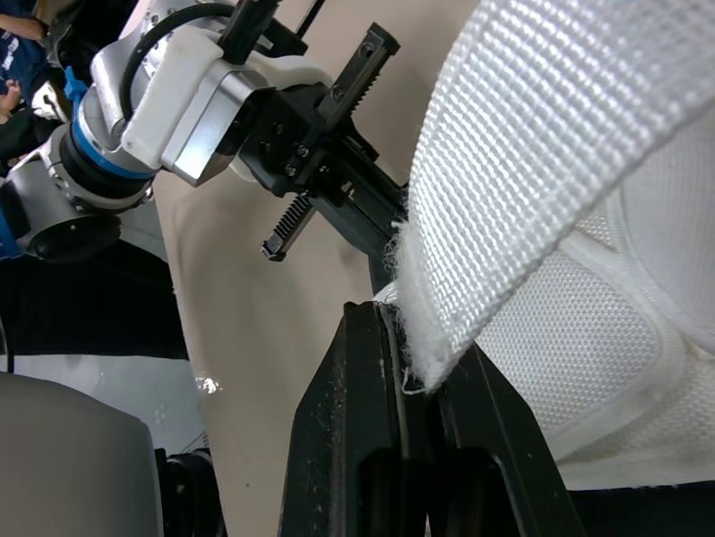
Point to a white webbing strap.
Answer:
[536,147]

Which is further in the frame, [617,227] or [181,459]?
[181,459]

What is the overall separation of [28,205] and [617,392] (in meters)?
0.343

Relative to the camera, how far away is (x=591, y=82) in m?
0.055

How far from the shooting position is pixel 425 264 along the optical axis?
2.67 inches

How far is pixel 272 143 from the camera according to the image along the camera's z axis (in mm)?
178

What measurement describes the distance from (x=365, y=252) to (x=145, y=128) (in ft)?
0.315

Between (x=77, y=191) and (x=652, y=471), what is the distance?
0.328m

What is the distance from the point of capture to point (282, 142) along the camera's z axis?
0.178 metres

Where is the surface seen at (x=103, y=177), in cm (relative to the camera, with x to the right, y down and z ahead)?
(-15.9, -5.8, 26.7)

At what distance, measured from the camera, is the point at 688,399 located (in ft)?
0.447

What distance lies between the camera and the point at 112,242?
32.2 cm

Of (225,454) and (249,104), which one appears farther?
(225,454)

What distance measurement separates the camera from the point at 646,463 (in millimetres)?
141

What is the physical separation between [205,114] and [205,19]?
71 mm

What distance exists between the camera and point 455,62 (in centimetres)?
6.2

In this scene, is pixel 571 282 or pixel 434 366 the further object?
pixel 571 282

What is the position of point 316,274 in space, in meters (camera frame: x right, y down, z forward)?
(-0.027, 0.003, 0.272)
